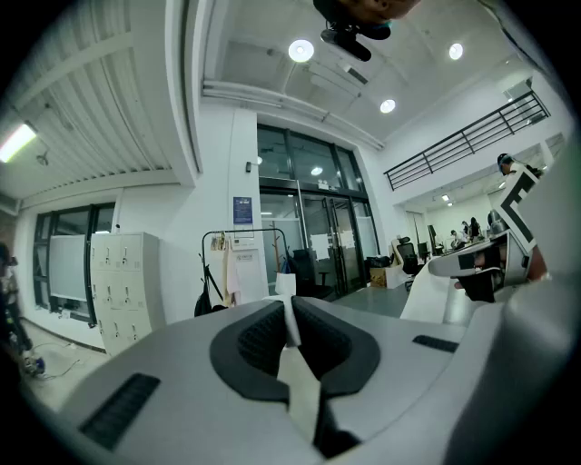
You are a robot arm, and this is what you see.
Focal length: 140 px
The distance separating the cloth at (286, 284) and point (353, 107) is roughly 5.06 metres.
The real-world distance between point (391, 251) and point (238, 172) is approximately 4.63 metres.
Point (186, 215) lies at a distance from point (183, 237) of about 0.33 metres.
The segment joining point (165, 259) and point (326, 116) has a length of 4.99 metres.
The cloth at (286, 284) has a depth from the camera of 1.65 metres.
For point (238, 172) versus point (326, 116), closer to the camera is point (238, 172).
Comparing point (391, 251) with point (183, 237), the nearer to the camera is point (183, 237).
